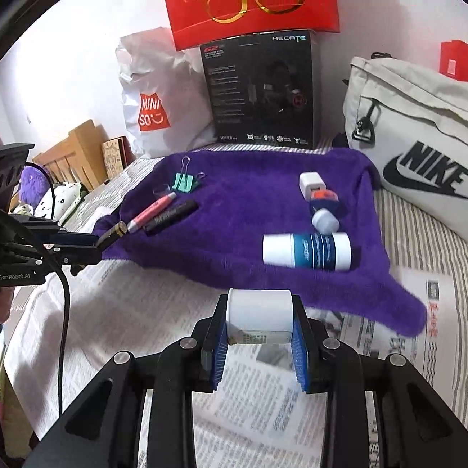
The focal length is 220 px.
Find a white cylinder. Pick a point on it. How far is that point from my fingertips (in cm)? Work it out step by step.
Where the fingertips would meet: at (262, 305), depth ≈ 12.9 cm
White cylinder: at (260, 317), depth ≈ 9.7 cm
Ahead = object depth − fingertip depth = 9.7 − 12.9 = -3.2 cm
Right of the fingertips ≈ -0.1 cm
Down from the fingertips ≈ -0.3 cm
Total distance = √(ahead² + right² + down²) = √((-3.2)² + (-0.1)² + (-0.3)²) = 3.2 cm
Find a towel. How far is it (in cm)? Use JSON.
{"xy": [248, 195], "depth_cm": 29.4}
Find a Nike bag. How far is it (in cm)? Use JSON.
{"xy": [440, 160], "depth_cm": 18.6}
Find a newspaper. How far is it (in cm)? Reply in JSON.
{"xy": [258, 419], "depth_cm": 12.2}
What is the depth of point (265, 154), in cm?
31.5
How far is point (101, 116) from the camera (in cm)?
61.6
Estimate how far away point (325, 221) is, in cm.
21.8
